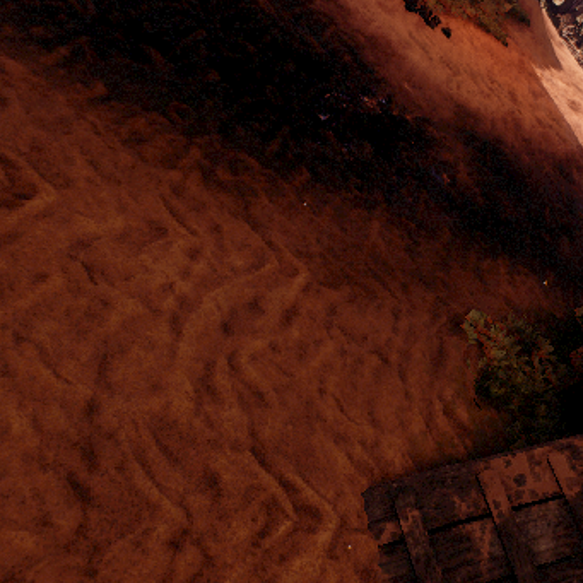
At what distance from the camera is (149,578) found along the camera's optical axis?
6.64 ft

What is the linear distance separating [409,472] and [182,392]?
1279 millimetres

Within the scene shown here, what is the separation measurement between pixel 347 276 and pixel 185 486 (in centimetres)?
172

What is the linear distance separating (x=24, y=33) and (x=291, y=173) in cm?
174

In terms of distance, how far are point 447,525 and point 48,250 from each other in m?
2.26

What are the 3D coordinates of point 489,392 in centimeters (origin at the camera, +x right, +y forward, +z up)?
(132, 351, -66)

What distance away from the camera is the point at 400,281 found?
149 inches

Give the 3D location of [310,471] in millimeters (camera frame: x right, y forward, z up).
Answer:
(102, 2605, -841)

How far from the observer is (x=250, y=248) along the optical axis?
3185 millimetres

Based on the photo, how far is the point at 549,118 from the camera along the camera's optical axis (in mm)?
8291

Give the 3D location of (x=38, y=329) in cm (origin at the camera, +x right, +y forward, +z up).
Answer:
(-100, 232, -15)

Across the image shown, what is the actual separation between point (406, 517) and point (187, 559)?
105 cm

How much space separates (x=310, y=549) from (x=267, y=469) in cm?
38

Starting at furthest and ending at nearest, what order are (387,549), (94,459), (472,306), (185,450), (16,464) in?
(472,306) > (387,549) > (185,450) > (94,459) > (16,464)

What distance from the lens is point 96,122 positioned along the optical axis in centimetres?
312

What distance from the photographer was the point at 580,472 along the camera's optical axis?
283 centimetres

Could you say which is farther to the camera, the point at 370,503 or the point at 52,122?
the point at 52,122

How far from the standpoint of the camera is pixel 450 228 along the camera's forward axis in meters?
4.59

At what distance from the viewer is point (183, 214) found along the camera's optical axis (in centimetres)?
309

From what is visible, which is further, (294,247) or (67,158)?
(294,247)

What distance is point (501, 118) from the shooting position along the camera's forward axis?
697 centimetres

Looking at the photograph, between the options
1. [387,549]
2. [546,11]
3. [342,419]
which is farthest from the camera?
[546,11]

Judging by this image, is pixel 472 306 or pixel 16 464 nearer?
pixel 16 464
